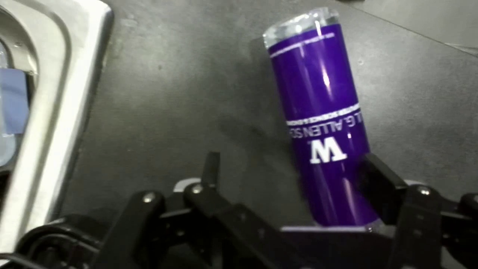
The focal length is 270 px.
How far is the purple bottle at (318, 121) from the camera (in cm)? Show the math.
Real size ≈ 4.5 cm
Edges: (288, 129), (361, 111)
Size in pixels = sqrt((361 - 288)^2 + (129 - 111)^2) = 75 px
Depth = focal length * real size / size in pixels = 270 * 4.5 / 75 = 16.2 cm
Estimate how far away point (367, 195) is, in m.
0.153
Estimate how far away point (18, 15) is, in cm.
20.3
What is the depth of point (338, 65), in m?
0.161
